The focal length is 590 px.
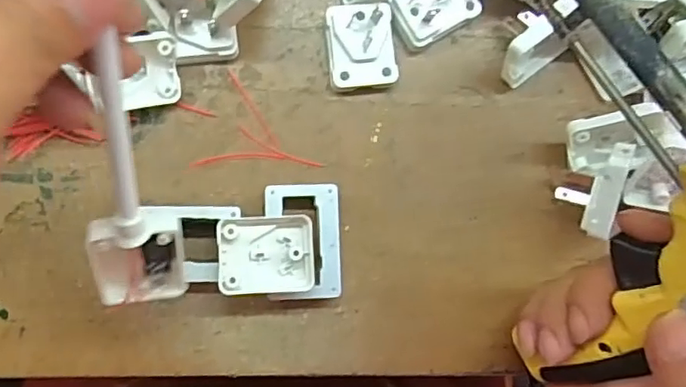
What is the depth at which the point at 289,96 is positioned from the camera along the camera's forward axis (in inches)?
13.15

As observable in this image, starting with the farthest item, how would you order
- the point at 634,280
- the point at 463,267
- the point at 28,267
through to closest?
the point at 463,267, the point at 28,267, the point at 634,280

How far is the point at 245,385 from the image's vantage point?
0.366m

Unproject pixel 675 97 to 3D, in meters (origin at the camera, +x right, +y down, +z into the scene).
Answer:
(0.129, -0.038, 0.241)

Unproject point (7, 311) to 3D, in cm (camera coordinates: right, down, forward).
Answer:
(-17.8, 6.3, 30.4)

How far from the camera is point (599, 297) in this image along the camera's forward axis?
287 millimetres

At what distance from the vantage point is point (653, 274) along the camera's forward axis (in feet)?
0.872

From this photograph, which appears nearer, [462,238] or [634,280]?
[634,280]

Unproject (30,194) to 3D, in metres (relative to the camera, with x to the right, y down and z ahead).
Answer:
(-0.169, 0.001, 0.309)

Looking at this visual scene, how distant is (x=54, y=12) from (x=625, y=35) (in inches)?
8.40

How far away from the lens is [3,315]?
0.303 meters

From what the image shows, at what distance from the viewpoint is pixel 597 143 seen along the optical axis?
0.346m

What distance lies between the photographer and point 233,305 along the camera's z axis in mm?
325

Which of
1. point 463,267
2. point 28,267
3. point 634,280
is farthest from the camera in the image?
point 463,267

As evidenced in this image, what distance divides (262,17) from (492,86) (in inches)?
5.54

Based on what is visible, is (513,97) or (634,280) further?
(513,97)

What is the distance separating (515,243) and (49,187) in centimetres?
26.3

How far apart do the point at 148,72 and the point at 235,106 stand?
0.166ft

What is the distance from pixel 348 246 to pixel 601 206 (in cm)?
13.5

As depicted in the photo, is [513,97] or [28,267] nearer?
[28,267]

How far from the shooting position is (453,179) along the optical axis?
349 mm

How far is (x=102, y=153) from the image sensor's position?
0.315 meters

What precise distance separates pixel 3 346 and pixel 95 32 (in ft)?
0.737
